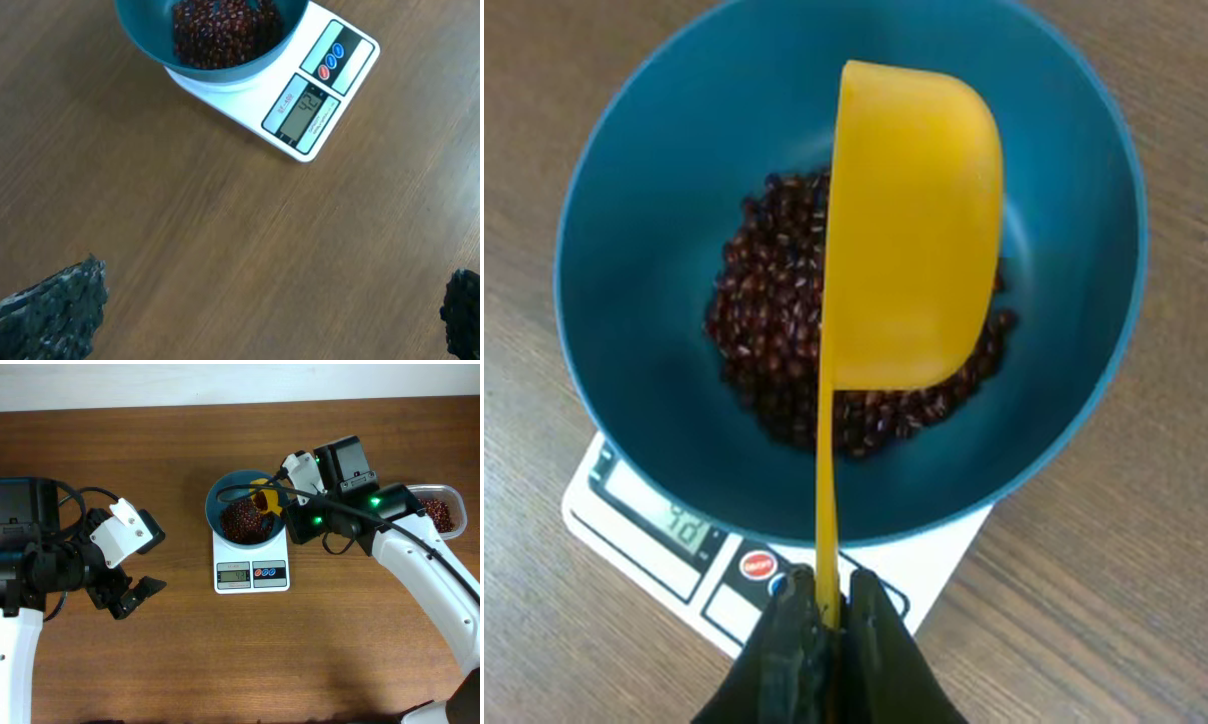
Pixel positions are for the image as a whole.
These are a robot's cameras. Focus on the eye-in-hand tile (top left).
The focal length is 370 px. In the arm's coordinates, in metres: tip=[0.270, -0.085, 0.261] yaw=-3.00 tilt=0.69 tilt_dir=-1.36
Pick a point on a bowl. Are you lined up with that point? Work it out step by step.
Bowl: pixel (141, 8)
Going straight down, the gripper lands at: (294, 255)
Offset right in the picture ≈ -0.140 m
Offset up in the picture ≈ 0.221 m
Picture right, in the arm's axes = (cos(yaw), sin(yaw)) = (cos(-3.00), sin(-3.00)) = (-0.990, -0.141)
Picture up, in the arm's axes = (-sin(yaw), cos(yaw)) = (0.141, -0.990)
Move = offset right · picture right + offset up · picture up = -0.140 · (-0.990, -0.141) + 0.221 · (0.141, -0.990) = (0.170, -0.199) m
New position = tip + move = (0.270, -0.085) + (0.170, -0.199) = (0.440, -0.284) m
Distance to move = √(0.170² + (-0.199)²) = 0.262 m
Lined up (within 0.02 m)? 0.262 ≥ 0.02, so no
